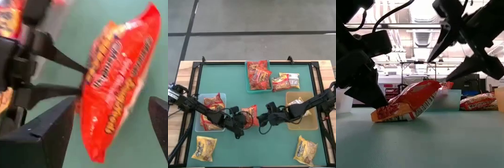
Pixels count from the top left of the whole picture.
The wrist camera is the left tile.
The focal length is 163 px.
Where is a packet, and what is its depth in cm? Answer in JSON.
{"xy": [121, 78], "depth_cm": 15.1}
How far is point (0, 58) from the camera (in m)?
0.158
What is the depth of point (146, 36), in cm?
14.1
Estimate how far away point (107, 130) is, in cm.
15.2
